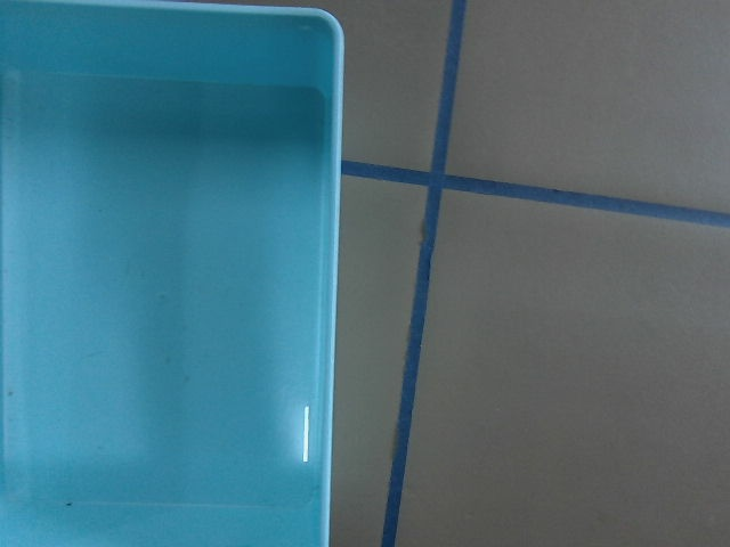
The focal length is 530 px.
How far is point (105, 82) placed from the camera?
0.364 metres

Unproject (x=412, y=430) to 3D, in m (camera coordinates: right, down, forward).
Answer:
(0.034, 0.119, 0.396)

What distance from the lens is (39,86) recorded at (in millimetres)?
362

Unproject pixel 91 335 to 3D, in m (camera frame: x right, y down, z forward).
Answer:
(-0.195, 0.045, 0.375)

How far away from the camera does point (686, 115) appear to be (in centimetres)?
39.0

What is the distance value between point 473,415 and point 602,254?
154mm

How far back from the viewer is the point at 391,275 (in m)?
0.387

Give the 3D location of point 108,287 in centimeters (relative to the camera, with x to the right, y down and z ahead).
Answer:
(-18.2, 1.1, 37.3)

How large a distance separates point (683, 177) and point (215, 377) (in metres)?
0.377

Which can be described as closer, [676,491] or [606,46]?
[606,46]

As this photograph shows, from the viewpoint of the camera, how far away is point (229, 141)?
0.371 metres

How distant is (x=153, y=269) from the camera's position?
1.228ft

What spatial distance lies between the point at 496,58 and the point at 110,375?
35.9cm

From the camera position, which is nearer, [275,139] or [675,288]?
[275,139]

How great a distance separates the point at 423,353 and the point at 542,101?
0.204 meters

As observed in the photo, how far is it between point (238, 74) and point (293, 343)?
19.1 cm

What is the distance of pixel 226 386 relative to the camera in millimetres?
382

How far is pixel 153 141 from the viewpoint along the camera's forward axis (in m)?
0.368

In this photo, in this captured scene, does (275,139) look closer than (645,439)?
Yes

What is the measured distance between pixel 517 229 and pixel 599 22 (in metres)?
0.162

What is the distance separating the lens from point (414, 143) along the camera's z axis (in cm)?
38.2
